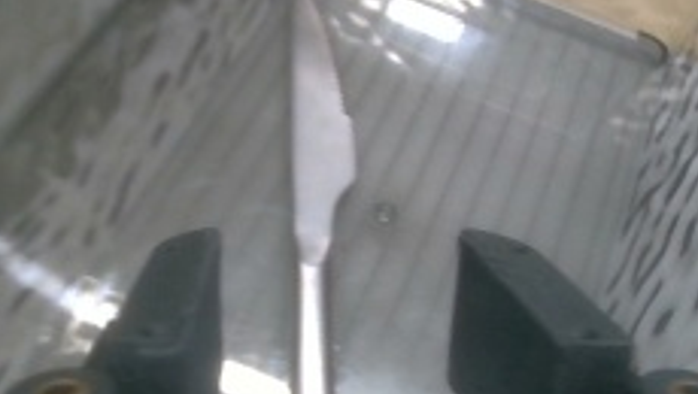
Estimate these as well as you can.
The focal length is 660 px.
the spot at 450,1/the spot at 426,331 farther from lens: the spot at 450,1
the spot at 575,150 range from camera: 0.249 m
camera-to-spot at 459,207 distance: 0.229 m
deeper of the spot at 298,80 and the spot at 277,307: the spot at 298,80
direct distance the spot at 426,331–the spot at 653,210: 0.080 m
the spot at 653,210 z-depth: 0.213 m
